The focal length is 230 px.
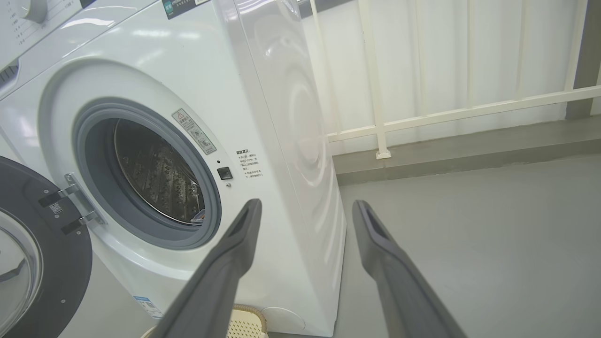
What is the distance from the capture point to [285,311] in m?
0.529

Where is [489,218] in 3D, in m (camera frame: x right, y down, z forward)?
(0.634, 0.101, 0.768)

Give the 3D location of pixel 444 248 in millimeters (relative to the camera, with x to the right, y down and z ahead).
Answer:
(443, 184, 710)

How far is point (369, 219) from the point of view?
96 mm

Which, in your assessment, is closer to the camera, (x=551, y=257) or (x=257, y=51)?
(x=257, y=51)

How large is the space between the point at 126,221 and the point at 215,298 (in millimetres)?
619

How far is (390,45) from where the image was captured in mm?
1053

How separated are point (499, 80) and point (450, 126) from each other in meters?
0.282

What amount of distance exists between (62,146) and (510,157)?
4.971ft

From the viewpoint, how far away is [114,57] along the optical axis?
12.63 inches

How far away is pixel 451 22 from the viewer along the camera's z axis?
0.956 m

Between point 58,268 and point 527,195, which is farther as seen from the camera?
point 527,195

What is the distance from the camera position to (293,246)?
41.8 cm

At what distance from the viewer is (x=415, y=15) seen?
973mm

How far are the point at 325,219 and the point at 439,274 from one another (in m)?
0.356

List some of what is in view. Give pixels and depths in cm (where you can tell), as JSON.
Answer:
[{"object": "open door", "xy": [32, 253]}, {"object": "white railing", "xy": [446, 112], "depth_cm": 111.0}]

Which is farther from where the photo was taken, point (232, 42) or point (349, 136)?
point (349, 136)

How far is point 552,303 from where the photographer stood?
482mm
